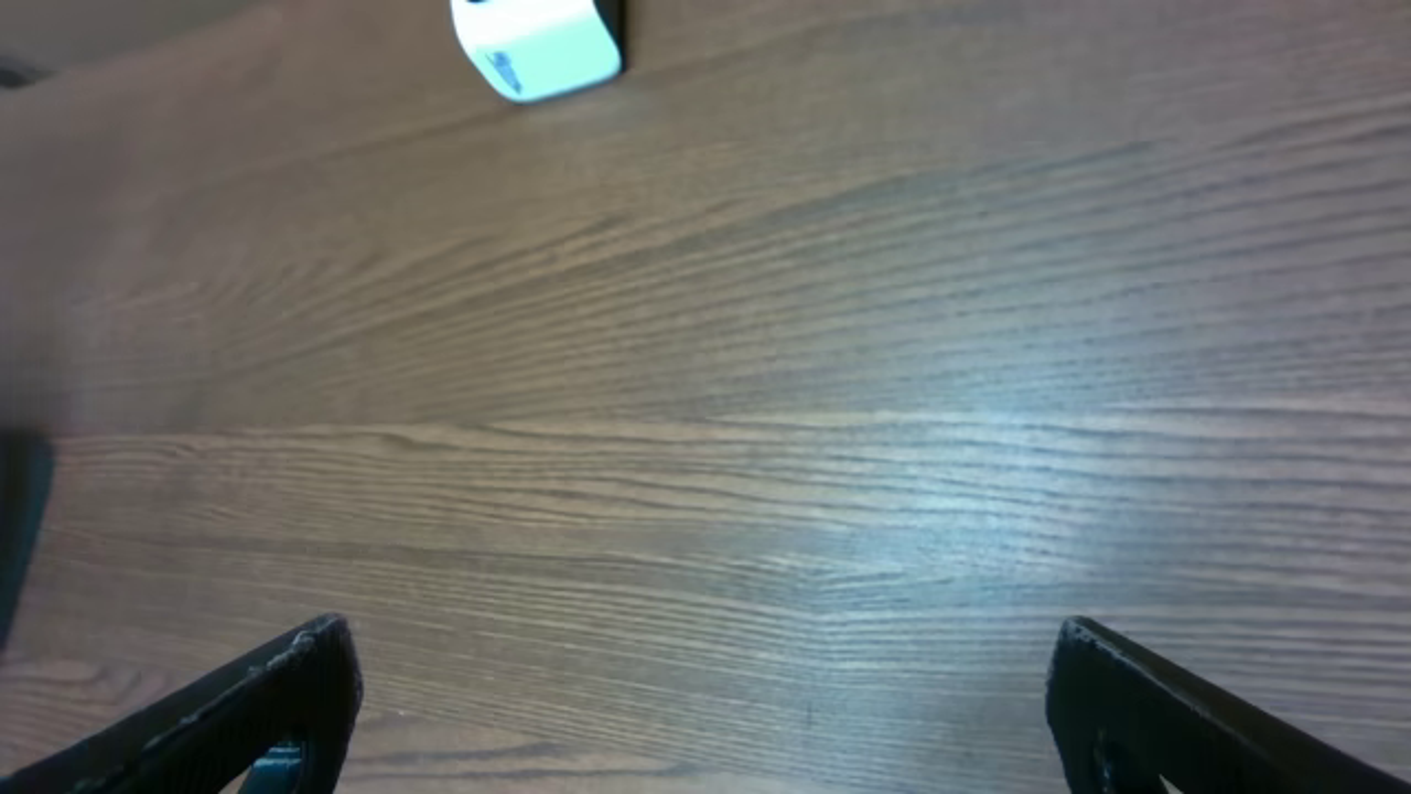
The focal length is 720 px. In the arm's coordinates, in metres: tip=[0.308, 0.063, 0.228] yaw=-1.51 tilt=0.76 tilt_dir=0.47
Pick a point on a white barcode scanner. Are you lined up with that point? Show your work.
White barcode scanner: at (541, 45)
Spot straight below the gripper: (892, 603)
Error right in the picture ≈ -0.181 m
Error up in the picture ≈ 0.313 m
Picture right, in the arm's axes = (cos(yaw), sin(yaw)) = (cos(-1.51), sin(-1.51)) = (0.061, -0.998)
Picture up, in the arm's axes = (-sin(yaw), cos(yaw)) = (0.998, 0.061)
Move = error right × picture right + error up × picture up = -0.181 × (0.061, -0.998) + 0.313 × (0.998, 0.061) = (0.301, 0.200) m
Target = tip + move = (0.308, 0.063) + (0.301, 0.200) = (0.609, 0.263) m
Length of the move = √(0.301² + 0.200²) = 0.361 m
Lined up (within 0.02 m)? 0.361 ≥ 0.02, so no
